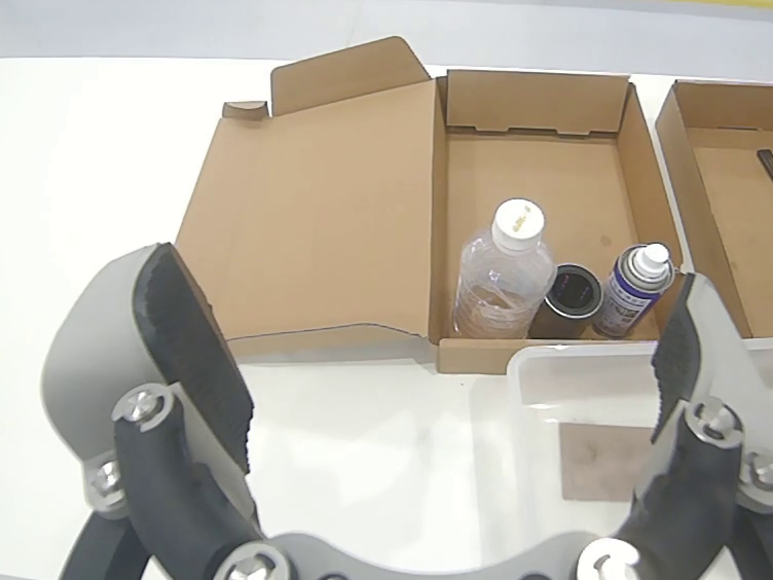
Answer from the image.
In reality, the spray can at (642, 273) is 41 mm wide.
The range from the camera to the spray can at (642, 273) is 370 mm.
